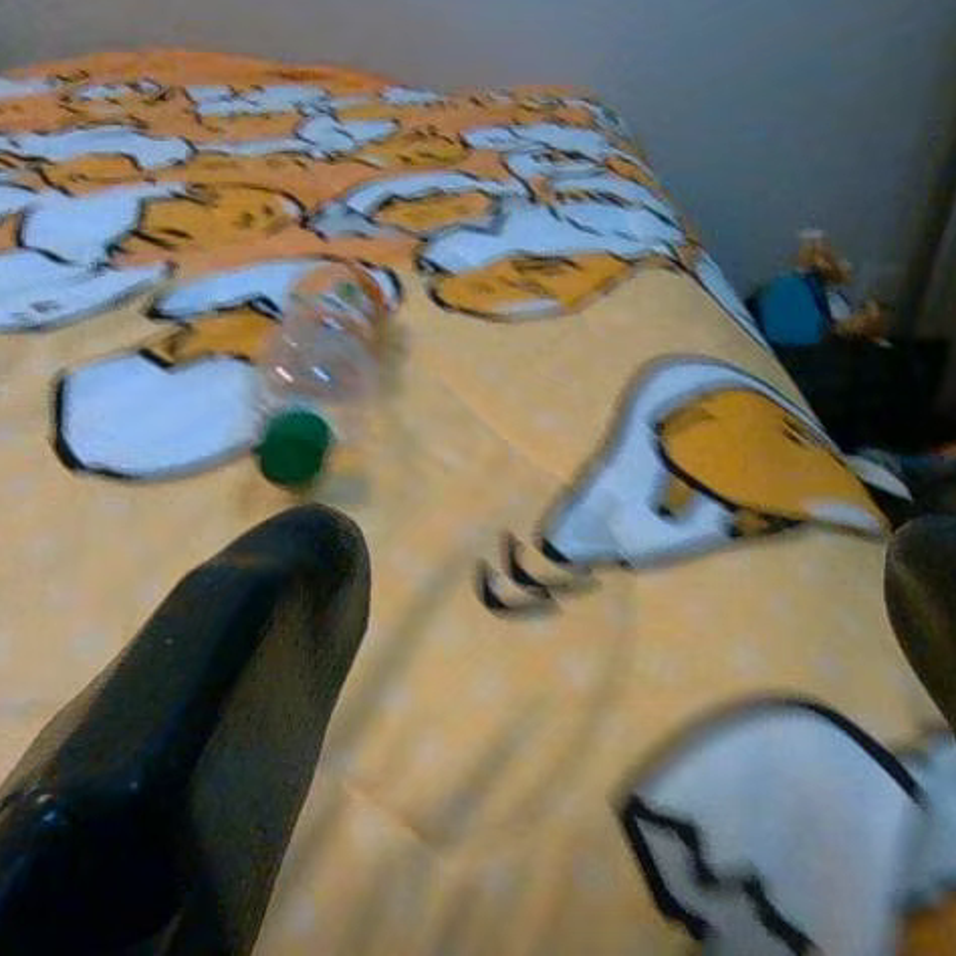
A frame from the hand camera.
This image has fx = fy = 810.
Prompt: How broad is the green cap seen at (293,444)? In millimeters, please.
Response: 23 mm.

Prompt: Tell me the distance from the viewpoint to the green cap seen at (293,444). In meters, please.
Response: 0.289 m.

